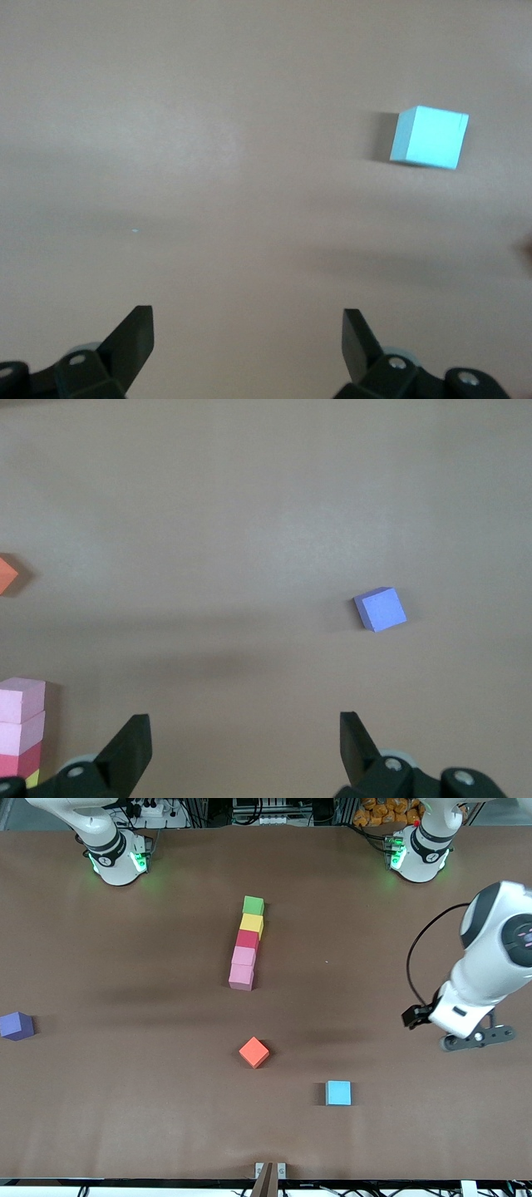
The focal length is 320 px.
Determine whether the point at (66, 756) or the purple block at (381, 608) is closer to the camera. Answer: the purple block at (381, 608)
Would you say the point at (126, 604) sits under 32 centimetres away from the camera? Answer: no
Calculate the distance from the point at (126, 604) to the purple block at (381, 608). Answer: about 46.4 centimetres
Range to the point at (455, 625)? Answer: about 59.9 centimetres
